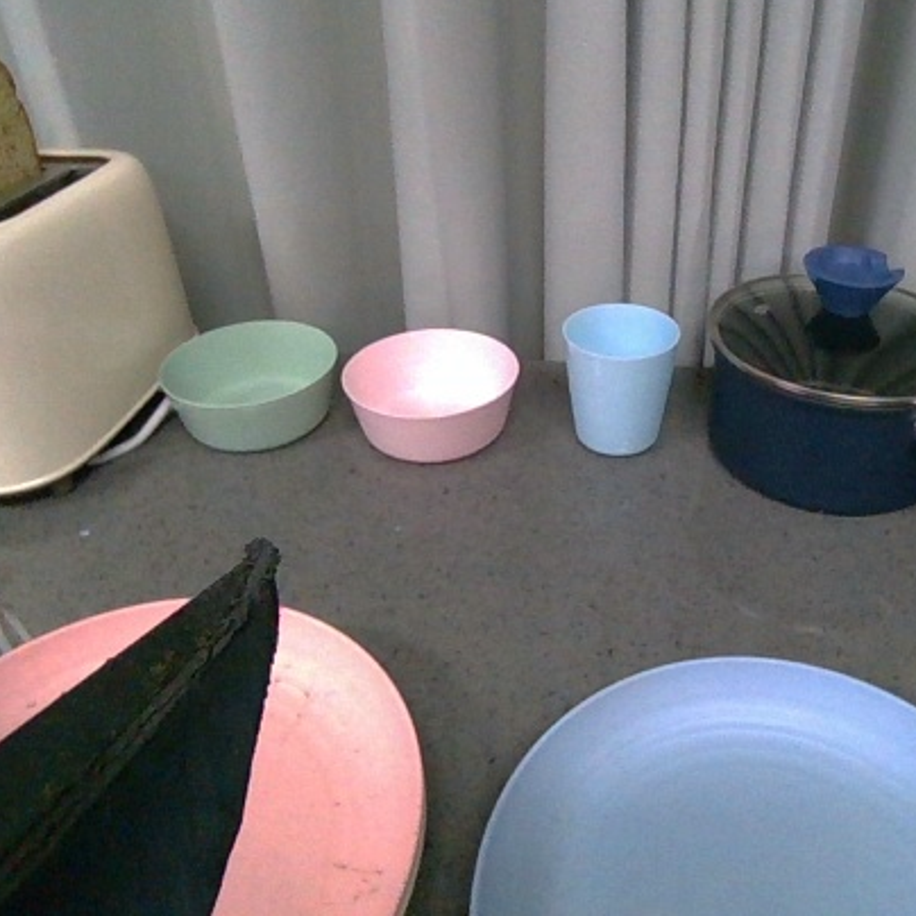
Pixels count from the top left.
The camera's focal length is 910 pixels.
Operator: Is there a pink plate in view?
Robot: Yep.
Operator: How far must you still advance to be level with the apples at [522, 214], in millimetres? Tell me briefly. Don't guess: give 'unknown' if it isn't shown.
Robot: unknown
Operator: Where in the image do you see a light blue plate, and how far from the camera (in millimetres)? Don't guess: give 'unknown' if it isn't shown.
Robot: [774, 806], 374 millimetres
